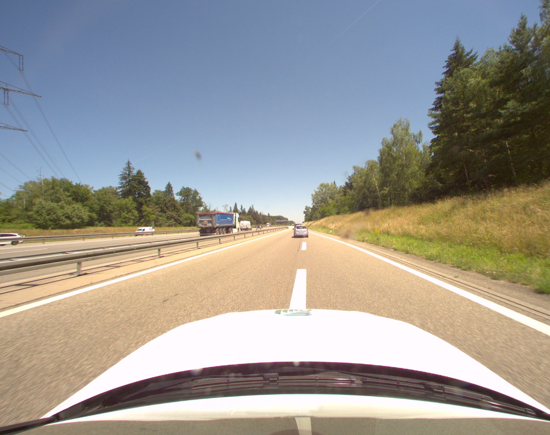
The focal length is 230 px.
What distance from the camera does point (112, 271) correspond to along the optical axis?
8285 millimetres

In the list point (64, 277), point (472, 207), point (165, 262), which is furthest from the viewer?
point (472, 207)

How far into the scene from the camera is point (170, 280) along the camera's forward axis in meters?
6.61

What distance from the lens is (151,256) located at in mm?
12385

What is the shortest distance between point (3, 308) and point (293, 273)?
6230 mm

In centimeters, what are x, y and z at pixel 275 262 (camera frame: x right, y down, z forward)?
(6, 183, 930)

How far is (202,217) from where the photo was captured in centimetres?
2933

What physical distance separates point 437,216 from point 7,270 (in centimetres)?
1974

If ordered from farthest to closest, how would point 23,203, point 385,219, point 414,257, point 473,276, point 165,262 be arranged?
1. point 23,203
2. point 385,219
3. point 165,262
4. point 414,257
5. point 473,276

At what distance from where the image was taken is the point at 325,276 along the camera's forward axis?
258 inches

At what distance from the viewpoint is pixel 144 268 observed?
8.66 metres

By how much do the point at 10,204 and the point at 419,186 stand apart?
108 meters

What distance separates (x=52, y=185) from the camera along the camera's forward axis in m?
73.5

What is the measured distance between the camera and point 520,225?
25.1 ft

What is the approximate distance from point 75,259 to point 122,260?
3.83 m

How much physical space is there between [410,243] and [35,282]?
1554cm

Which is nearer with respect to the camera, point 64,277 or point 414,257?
point 64,277

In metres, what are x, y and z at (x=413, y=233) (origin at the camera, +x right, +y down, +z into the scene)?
(9.05, 1.05, 14.28)

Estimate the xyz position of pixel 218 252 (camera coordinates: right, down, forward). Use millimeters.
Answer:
(-3273, 2006, 13652)

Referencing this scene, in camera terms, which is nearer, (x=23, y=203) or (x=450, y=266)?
(x=450, y=266)

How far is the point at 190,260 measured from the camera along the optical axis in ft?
34.4

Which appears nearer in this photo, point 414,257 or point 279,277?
point 279,277

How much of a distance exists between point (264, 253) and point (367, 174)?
47.2 meters
